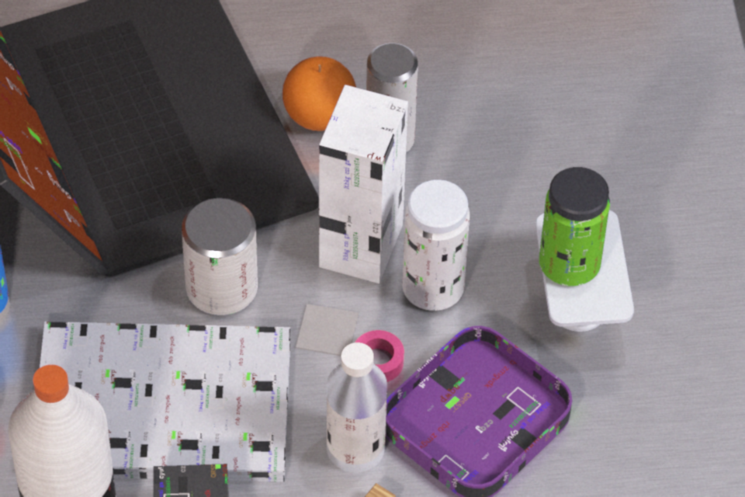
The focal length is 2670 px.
the box near (362, 183) observed depth - 2.64 m
camera-to-jar near (435, 245) distance - 2.65 m
the tile near (327, 329) range from camera - 2.73 m
the bottle near (356, 411) camera range - 2.54 m
point (585, 382) depth from viewpoint - 2.70 m
point (185, 38) depth estimate - 2.94 m
